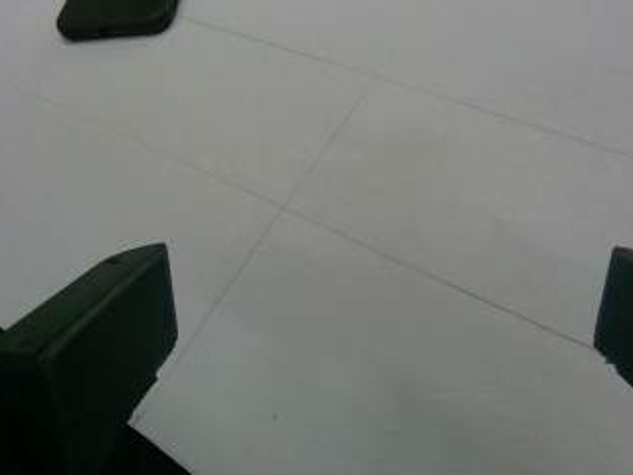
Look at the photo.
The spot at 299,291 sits 18.6 cm from the camera.
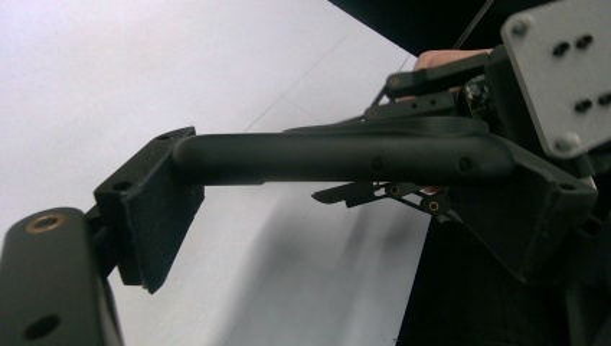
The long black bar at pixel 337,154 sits 7.9 cm from the camera.
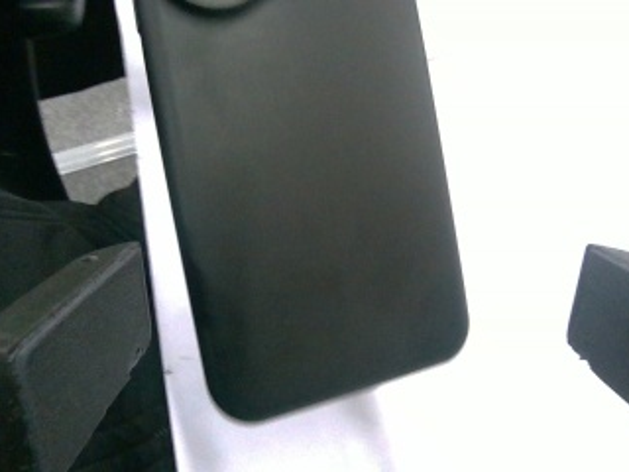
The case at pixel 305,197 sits 9.5 cm from the camera.
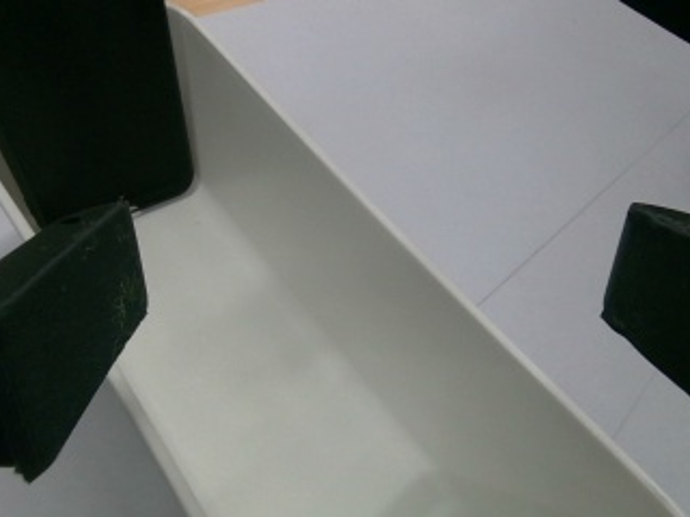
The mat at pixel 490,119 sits 36.3 cm from the camera.
